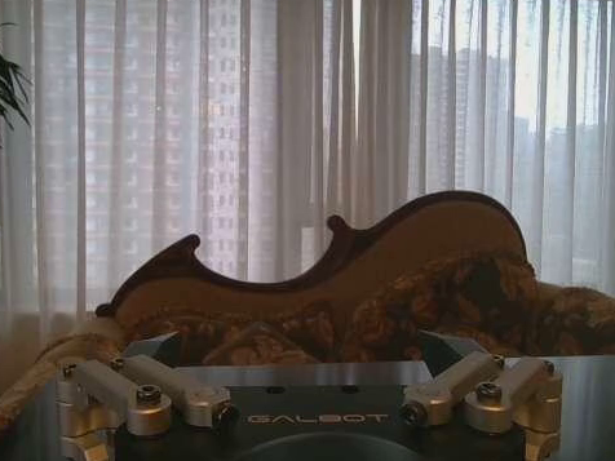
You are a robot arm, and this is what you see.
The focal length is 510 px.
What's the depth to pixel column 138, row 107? The camera is separated from pixel column 138, row 107 by 2.35 meters.
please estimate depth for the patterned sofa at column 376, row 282 The patterned sofa at column 376, row 282 lies at roughly 1.93 meters from the camera.
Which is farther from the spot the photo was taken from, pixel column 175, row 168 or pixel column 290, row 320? Measured from the camera, the farther of pixel column 175, row 168 and pixel column 290, row 320 is pixel column 175, row 168.
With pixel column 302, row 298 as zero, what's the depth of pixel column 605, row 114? Relative to pixel column 302, row 298, pixel column 605, row 114 is further back by 1.02 meters.
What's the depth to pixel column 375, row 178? The z-distance from the camera to pixel column 375, row 178 is 2.64 meters.
